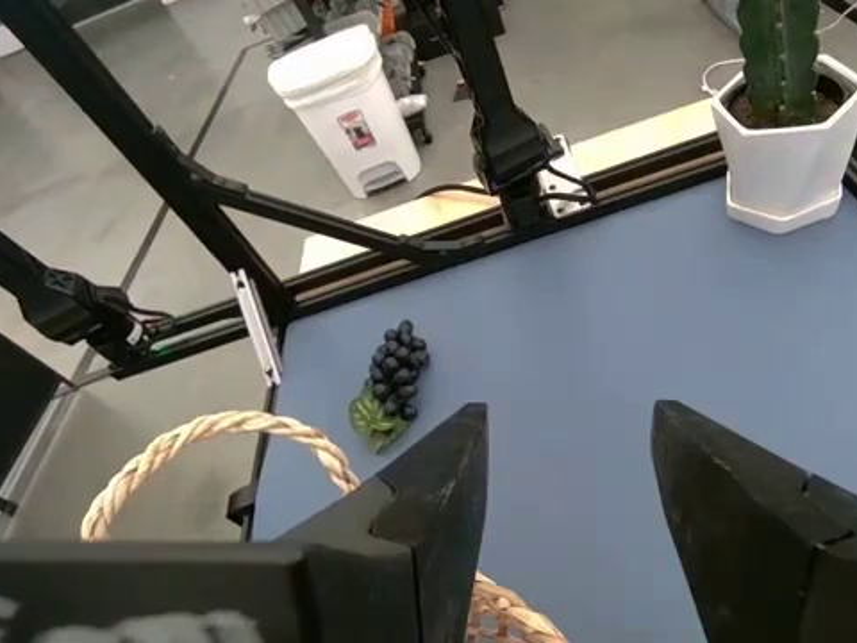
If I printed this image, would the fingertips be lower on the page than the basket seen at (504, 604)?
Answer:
No.
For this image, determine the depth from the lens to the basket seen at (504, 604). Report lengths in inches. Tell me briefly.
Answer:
Estimated at 11.6 inches.
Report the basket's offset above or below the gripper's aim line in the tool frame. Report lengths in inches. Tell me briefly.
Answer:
Target offset 7.2 inches down.
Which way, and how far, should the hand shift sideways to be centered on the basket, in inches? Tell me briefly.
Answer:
0.6 inches to the left, roughly.
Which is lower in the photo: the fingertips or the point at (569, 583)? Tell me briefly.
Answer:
In the photo, the point at (569, 583) appears lower than the fingertips.
